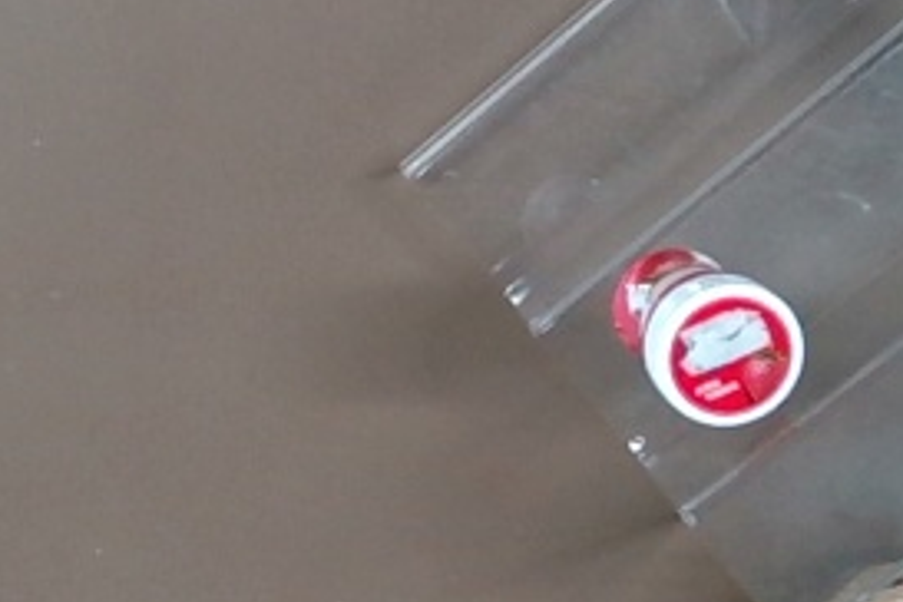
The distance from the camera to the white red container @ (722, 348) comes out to 16.8 inches.
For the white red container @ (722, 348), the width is 1.9 inches.
